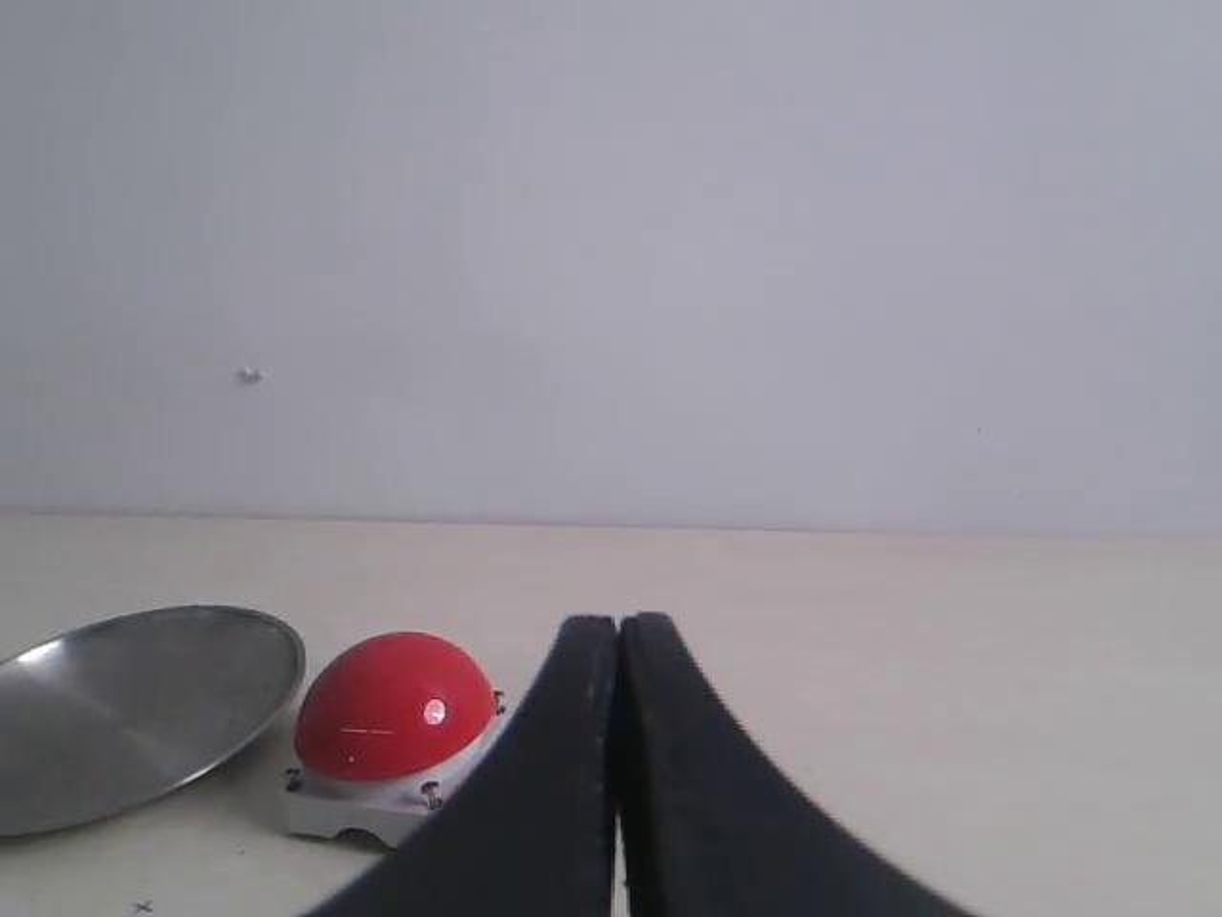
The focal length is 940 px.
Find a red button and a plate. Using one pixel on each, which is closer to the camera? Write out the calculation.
Red button: at (401, 702), depth ≈ 42.2 cm
Plate: at (128, 705), depth ≈ 53.6 cm
Depths: 42.2 < 53.6
Closer: red button
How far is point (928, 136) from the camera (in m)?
0.60
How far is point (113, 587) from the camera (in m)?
0.69
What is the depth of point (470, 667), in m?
0.45
